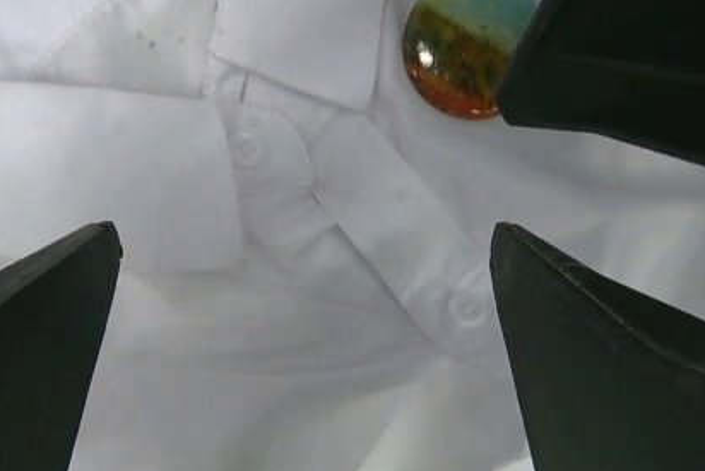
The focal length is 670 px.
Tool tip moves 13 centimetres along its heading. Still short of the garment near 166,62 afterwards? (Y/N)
N
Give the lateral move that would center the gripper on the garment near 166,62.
left 4.3 centimetres
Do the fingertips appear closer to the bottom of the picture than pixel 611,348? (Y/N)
N
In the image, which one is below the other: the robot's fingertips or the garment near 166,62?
the robot's fingertips
